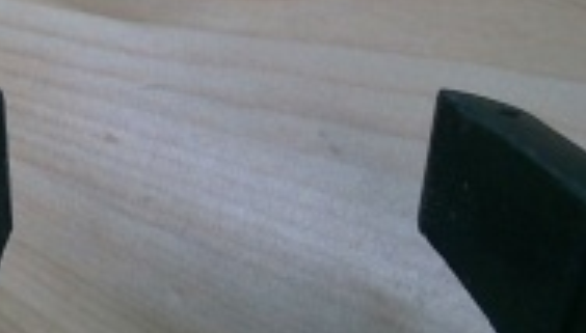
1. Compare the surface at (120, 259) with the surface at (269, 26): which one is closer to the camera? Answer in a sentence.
From the camera's viewpoint, the closer of the surface at (120, 259) and the surface at (269, 26) is the surface at (120, 259).
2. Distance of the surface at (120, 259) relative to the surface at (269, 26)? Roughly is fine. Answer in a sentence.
The straight-line distance between the surface at (269, 26) and the surface at (120, 259) is 6 centimetres.
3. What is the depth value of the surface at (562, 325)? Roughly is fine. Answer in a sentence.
From where the picture was taken, the surface at (562, 325) is about 8 centimetres away.
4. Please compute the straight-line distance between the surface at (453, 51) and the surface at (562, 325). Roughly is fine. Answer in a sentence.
The distance separating the surface at (453, 51) and the surface at (562, 325) is roughly 9 centimetres.
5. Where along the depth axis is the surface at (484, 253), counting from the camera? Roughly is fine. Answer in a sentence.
The distance between the camera and the surface at (484, 253) comes out to 9 centimetres.
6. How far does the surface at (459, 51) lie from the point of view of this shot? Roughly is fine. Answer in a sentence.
The depth of the surface at (459, 51) is 16 centimetres.
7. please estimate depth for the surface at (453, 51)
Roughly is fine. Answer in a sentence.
The estimated depth of the surface at (453, 51) from the camera is 16 centimetres.
